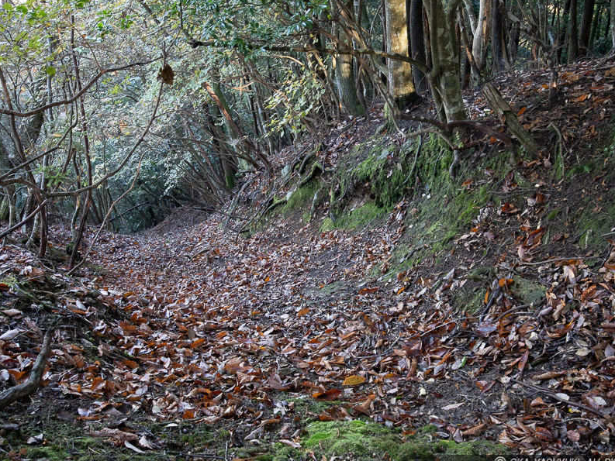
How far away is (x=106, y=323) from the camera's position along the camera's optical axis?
522 cm

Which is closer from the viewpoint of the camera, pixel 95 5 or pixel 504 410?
pixel 504 410

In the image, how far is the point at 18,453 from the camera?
8.60ft

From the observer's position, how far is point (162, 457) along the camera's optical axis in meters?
2.81

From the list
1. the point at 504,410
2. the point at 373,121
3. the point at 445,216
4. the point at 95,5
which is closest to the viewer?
the point at 504,410

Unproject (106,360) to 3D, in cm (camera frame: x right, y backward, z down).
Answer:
(-172, -424, 112)

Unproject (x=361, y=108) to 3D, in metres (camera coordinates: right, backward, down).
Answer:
(1.28, -11.32, -2.92)

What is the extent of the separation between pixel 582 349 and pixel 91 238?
15.6 m

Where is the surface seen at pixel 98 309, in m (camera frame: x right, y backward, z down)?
(-2.33, -5.54, 0.89)

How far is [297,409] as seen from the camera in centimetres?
379

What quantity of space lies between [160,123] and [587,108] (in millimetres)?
12177

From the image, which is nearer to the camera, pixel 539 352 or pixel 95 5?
pixel 539 352

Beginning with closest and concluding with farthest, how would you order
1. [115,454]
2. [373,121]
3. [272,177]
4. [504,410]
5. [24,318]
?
[115,454] < [504,410] < [24,318] < [373,121] < [272,177]

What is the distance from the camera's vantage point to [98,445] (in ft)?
9.16

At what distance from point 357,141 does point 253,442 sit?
8058mm

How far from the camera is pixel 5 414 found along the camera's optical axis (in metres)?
2.93

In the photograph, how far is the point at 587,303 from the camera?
13.5 ft

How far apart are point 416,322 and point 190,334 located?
258 centimetres

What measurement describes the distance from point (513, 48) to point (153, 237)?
49.0 ft

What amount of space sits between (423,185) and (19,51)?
618 cm

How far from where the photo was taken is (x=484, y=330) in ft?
15.1

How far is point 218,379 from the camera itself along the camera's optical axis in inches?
163

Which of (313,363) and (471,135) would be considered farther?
(471,135)
